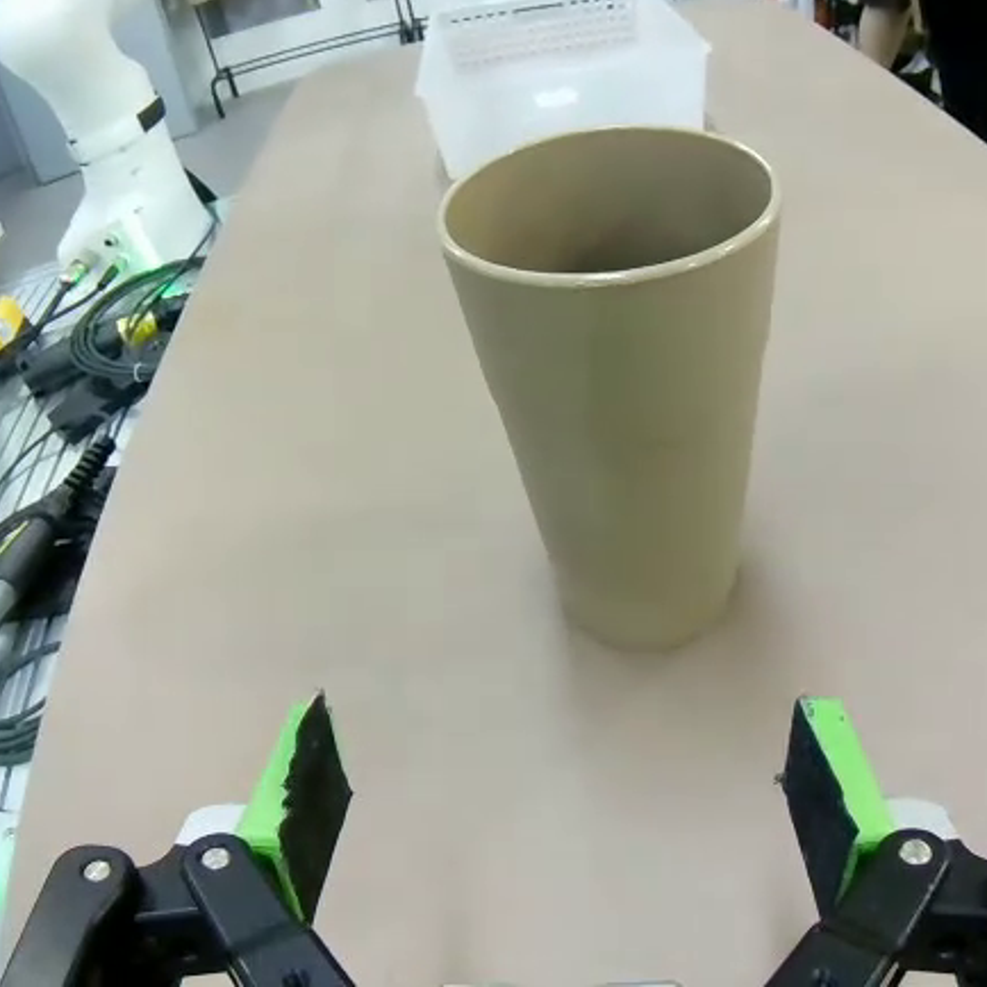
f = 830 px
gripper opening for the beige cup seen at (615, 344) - 7 cm
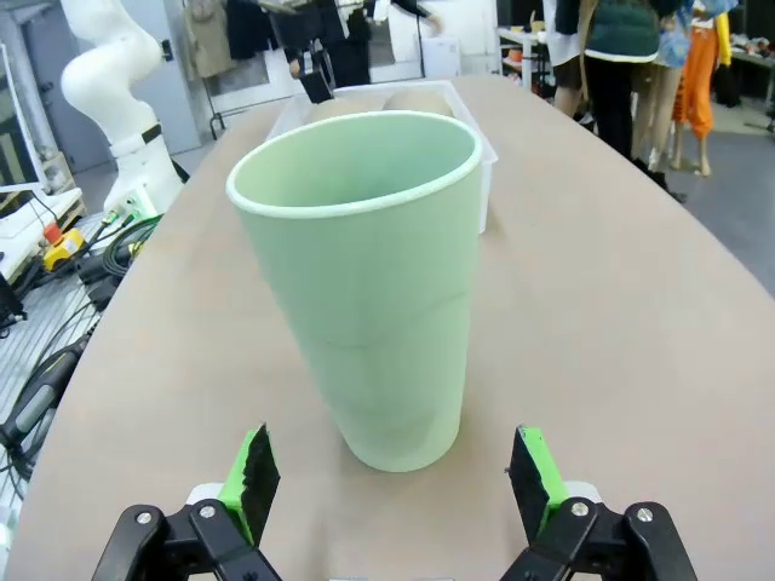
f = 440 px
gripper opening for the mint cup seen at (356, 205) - 7 cm
